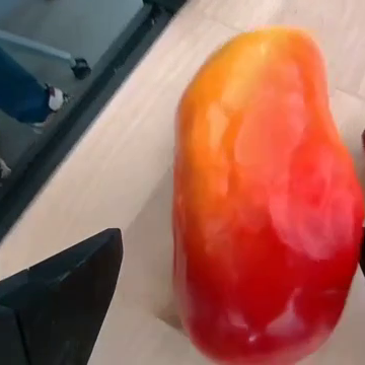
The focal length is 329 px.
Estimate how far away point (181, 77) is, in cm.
16.0
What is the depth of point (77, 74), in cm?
107.0
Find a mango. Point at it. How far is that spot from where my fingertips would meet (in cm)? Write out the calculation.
Where the fingertips would meet: at (239, 240), depth ≈ 10.9 cm
Mango: at (267, 198), depth ≈ 8.5 cm
Ahead = object depth − fingertip depth = 8.5 − 10.9 = -2.4 cm
Right of the fingertips ≈ 0.5 cm
Down from the fingertips ≈ -1.5 cm
Total distance = √(ahead² + right² + down²) = √((-2.4)² + 0.5² + (-1.5)²) = 2.9 cm
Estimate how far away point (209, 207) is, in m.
0.088
